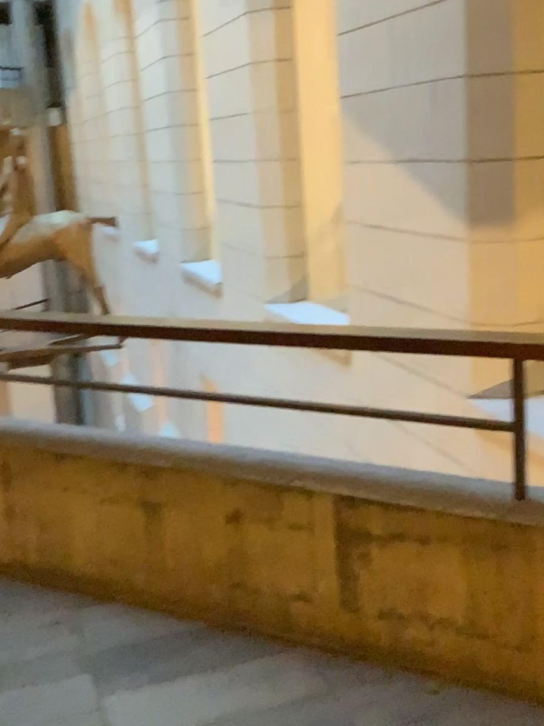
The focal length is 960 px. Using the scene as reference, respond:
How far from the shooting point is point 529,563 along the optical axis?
2.52 metres

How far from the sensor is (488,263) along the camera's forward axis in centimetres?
472

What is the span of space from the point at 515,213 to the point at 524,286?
1.21 feet

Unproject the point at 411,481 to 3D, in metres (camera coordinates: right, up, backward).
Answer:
(0.39, -0.33, -2.74)

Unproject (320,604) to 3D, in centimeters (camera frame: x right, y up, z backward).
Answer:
(14, -71, -288)

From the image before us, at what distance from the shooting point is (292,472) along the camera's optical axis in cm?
291

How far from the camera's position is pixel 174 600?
10.4 feet

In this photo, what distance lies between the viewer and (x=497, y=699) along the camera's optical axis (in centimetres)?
258

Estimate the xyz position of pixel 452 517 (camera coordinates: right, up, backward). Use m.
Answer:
(0.48, -0.42, -2.63)

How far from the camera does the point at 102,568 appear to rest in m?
3.35

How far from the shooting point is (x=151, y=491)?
10.4 ft

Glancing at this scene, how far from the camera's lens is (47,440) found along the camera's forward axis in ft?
11.1

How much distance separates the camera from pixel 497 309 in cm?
476
